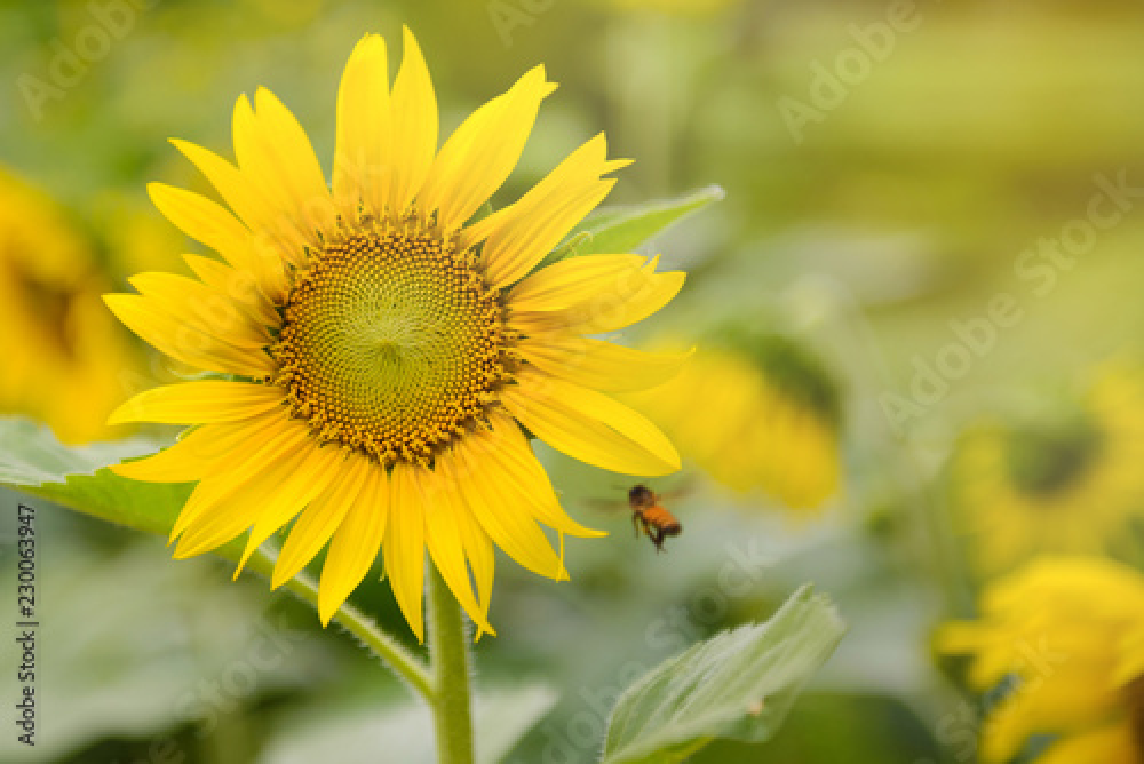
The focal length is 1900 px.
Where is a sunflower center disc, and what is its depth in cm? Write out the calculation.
Position in the image: (392, 346)
Endpoints: (385, 463), (396, 234)
Apparent size = √((396 - 385)² + (463 - 234)²) = 229 px
True size ≈ 5.2 cm
Distance = focal length × true size / apparent size = 1900 × 5.2 / 229 = 43.1 cm
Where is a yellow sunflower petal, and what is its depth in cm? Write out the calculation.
Position in the image: (412, 126)
Endpoints: (401, 211), (408, 28)
Apparent size = √((408 - 401)² + (211 - 28)²) = 183 px
True size ≈ 4.0 cm
Distance = focal length × true size / apparent size = 1900 × 4.0 / 183 = 41.5 cm
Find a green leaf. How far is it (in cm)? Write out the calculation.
Position in the image: (630, 225)
Endpoints: (541, 264), (721, 191)
Apparent size = √((721 - 541)² + (264 - 191)²) = 194 px
True size ≈ 4.4 cm
Distance = focal length × true size / apparent size = 1900 × 4.4 / 194 = 43.1 cm
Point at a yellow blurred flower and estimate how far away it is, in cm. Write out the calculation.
Position in the image: (756, 419)
Endpoints: (673, 378), (840, 465)
Apparent size = √((840 - 673)² + (465 - 378)²) = 188 px
True size ≈ 7.1 cm
Distance = focal length × true size / apparent size = 1900 × 7.1 / 188 = 71.8 cm
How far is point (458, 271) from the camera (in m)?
0.436
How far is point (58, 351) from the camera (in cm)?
73.1
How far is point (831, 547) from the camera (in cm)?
74.0
